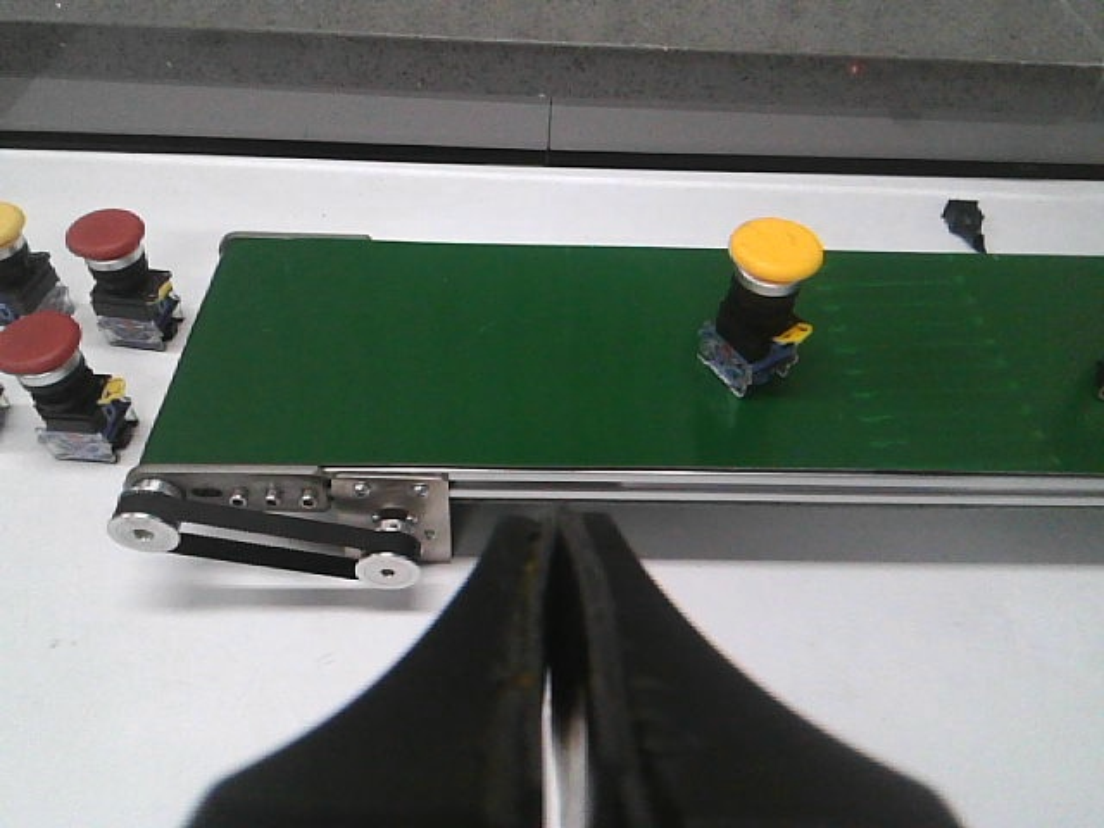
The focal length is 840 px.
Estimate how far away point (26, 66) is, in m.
0.566
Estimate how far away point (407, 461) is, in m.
0.353
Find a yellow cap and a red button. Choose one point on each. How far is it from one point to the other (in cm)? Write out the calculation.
Yellow cap: pixel (780, 250), depth ~ 34.2 cm
Red button: pixel (106, 233), depth ~ 43.6 cm
Difference across the image ~ 32.1 cm
Depth difference = 43.6 - 34.2 = 9.4 cm
Total distance = sqrt(difference across the image**2 + depth difference**2) = sqrt(32.1**2 + 9.4**2) = 33.4 cm
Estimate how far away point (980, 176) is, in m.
0.636
